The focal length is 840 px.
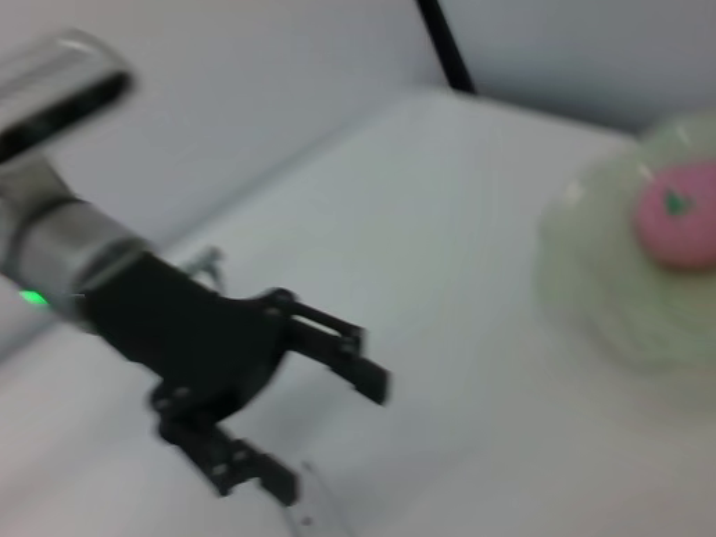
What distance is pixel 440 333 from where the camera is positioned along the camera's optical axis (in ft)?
1.84

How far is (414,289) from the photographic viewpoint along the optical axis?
24.21 inches

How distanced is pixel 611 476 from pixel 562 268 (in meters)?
0.13

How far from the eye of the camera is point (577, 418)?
0.46 m

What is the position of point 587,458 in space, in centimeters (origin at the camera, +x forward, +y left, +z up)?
(43.2, -11.8, -9.8)

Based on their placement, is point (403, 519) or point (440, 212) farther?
point (440, 212)

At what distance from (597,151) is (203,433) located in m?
0.41

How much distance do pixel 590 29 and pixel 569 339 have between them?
0.29 m

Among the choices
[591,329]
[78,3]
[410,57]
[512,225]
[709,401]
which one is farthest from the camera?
[410,57]

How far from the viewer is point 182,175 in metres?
0.85

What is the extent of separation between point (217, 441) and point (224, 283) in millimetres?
381

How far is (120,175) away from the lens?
81.9 centimetres

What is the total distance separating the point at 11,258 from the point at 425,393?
0.25 metres

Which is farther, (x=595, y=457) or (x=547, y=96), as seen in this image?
(x=547, y=96)

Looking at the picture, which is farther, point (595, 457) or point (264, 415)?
point (264, 415)

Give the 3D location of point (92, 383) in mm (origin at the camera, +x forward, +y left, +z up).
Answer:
(710, 225, -97)

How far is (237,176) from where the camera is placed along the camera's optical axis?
0.88 metres

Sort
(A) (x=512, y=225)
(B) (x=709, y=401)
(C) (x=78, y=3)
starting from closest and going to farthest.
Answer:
(B) (x=709, y=401) < (A) (x=512, y=225) < (C) (x=78, y=3)

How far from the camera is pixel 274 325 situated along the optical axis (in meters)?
0.40

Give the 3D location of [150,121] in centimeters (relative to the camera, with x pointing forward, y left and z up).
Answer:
(81.4, 20.0, 14.2)

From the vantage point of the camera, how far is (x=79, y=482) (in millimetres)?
609

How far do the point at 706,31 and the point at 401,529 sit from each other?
37.4cm

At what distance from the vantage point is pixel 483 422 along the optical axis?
1.583 feet
